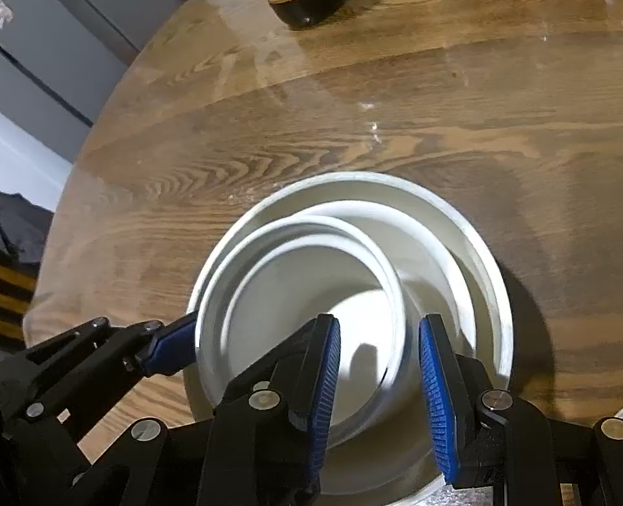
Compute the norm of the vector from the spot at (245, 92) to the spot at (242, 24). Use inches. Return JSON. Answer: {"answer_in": 4.7}
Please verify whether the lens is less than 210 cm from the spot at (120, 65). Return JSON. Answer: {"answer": true}
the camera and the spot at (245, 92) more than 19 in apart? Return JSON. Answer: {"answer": false}
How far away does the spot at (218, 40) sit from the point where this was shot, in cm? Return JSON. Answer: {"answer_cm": 36.9}
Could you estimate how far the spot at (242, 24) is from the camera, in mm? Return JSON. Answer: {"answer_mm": 360}
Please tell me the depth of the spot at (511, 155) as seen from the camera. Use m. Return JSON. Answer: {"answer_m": 0.182}
